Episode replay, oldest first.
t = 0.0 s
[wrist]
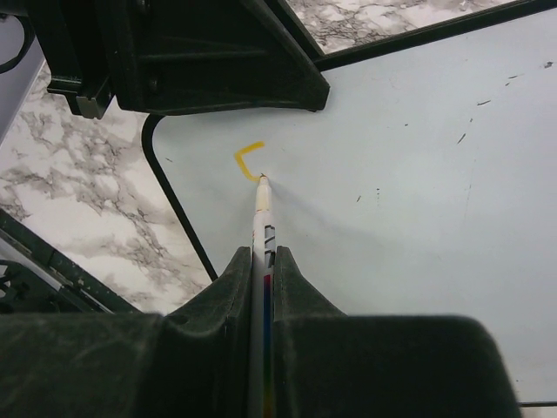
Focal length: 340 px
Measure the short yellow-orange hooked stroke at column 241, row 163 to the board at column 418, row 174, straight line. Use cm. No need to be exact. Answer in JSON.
{"estimate_cm": 9}
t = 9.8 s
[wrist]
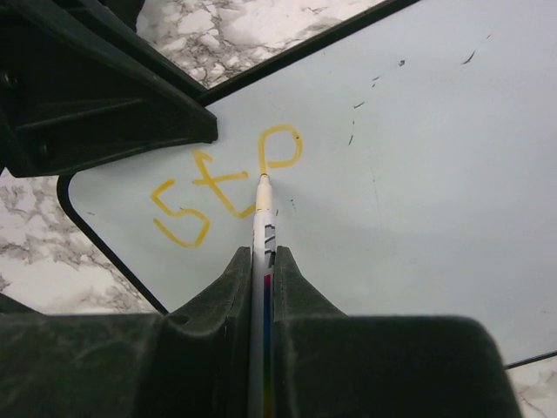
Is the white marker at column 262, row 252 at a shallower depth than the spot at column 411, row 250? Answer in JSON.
{"estimate": true}
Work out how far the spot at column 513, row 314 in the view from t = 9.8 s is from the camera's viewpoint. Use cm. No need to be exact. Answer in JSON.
{"estimate_cm": 26}
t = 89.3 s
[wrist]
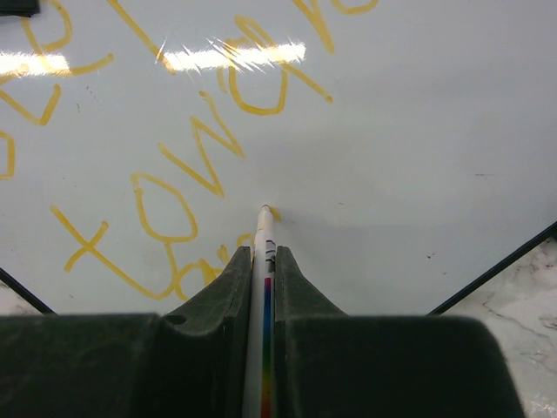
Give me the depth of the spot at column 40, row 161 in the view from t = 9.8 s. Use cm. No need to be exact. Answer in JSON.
{"estimate_cm": 14}
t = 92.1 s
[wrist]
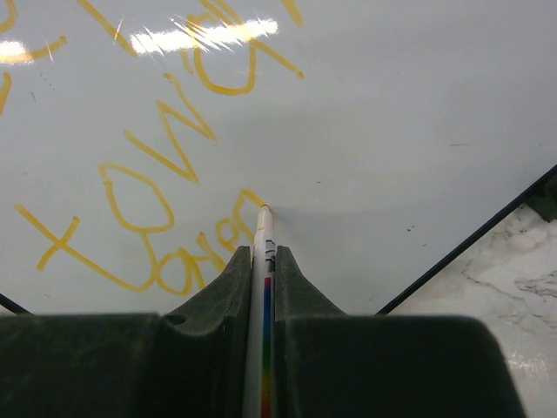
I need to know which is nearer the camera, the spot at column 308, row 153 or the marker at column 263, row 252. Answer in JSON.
{"estimate": "marker at column 263, row 252"}
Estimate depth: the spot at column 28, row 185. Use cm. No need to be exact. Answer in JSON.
{"estimate_cm": 17}
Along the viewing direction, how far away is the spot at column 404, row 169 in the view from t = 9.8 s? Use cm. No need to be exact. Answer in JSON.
{"estimate_cm": 18}
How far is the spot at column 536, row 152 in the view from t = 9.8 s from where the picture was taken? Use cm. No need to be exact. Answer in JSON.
{"estimate_cm": 18}
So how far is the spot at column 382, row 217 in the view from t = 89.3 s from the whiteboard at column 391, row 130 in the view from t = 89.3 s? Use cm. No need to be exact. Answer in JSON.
{"estimate_cm": 5}
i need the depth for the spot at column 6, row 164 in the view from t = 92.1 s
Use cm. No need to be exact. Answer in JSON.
{"estimate_cm": 16}
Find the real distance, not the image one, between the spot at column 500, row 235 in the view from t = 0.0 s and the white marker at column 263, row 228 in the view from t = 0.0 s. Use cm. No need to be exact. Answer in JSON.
{"estimate_cm": 14}
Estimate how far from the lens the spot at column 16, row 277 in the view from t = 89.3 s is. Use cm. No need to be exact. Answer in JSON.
{"estimate_cm": 20}
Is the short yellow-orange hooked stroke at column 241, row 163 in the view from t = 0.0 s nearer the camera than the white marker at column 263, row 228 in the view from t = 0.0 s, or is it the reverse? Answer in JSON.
{"estimate": "white marker"}
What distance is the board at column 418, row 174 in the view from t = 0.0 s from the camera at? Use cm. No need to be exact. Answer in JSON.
{"estimate_cm": 17}
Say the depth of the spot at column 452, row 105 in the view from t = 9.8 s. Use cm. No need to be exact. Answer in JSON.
{"estimate_cm": 17}
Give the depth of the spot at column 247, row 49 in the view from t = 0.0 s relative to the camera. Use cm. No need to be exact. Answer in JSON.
{"estimate_cm": 13}
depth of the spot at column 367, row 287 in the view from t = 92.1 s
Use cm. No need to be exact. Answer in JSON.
{"estimate_cm": 21}
